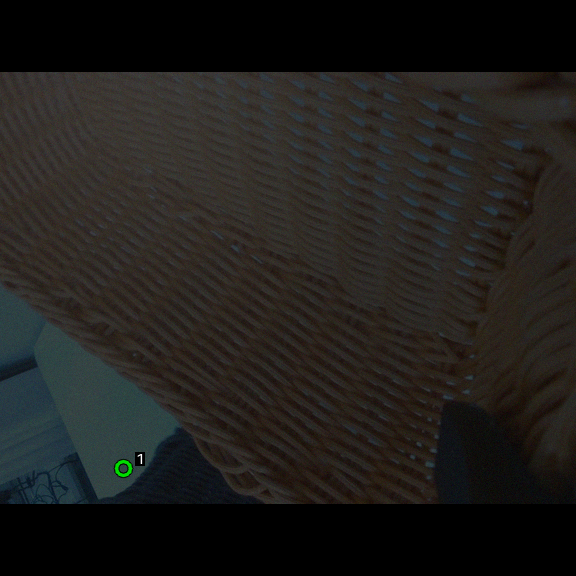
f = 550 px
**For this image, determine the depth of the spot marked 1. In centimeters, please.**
The depth is 81.3 cm.

